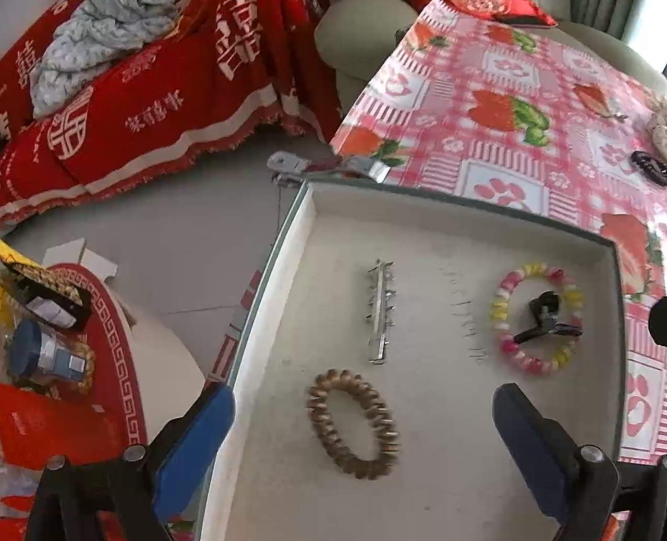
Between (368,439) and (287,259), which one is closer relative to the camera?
(368,439)

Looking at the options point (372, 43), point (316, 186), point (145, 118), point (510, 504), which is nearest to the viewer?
point (510, 504)

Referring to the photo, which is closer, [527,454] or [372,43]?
[527,454]

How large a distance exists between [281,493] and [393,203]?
0.607 feet

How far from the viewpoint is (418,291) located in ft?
0.611

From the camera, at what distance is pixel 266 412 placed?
0.555 feet

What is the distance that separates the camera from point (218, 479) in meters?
0.135

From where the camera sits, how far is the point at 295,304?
0.642ft

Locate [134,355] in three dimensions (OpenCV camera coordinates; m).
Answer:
(-0.321, 0.127, 0.430)

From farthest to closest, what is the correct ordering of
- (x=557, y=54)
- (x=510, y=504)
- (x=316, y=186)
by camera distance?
(x=557, y=54)
(x=316, y=186)
(x=510, y=504)

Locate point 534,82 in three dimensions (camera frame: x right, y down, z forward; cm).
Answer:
(23.5, -23.8, 28.6)

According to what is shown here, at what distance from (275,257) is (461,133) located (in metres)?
0.197

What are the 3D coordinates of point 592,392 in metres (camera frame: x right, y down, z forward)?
(0.154, 0.071, 0.136)

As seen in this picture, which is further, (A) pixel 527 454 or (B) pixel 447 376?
(B) pixel 447 376

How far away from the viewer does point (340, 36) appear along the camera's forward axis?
0.516m

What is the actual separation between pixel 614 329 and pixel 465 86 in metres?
0.279

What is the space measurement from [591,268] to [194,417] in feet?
0.783

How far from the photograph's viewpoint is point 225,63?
0.671 m

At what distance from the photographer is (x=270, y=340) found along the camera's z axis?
18.5cm

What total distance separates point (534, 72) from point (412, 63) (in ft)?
0.547

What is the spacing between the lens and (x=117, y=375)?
410 millimetres

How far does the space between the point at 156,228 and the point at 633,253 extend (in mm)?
1172

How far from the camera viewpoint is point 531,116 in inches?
10.03
